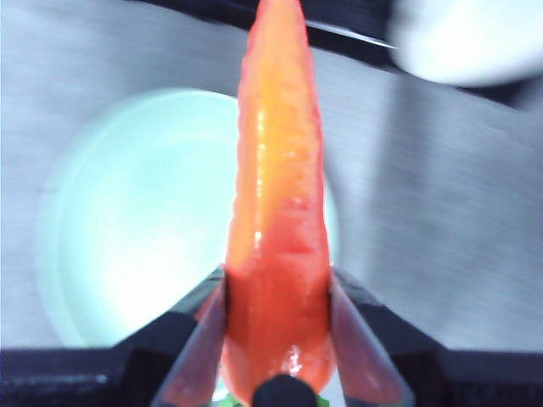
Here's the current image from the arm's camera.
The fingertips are 11.9cm off the tabletop.
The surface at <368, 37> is 2.4cm above the tabletop.
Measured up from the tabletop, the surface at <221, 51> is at 0.0cm.
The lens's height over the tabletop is 25.1cm.
